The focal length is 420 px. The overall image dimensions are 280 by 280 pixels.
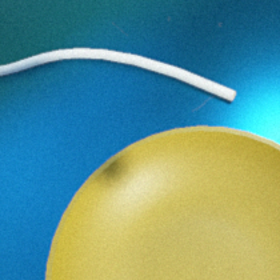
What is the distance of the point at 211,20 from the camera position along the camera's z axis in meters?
0.307

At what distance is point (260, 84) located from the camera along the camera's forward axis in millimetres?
274

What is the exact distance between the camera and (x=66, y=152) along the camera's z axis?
281 millimetres

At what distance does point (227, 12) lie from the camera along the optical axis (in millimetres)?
307

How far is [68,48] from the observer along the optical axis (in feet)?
1.058

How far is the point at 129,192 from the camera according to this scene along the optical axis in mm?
241

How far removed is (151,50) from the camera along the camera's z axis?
306 millimetres
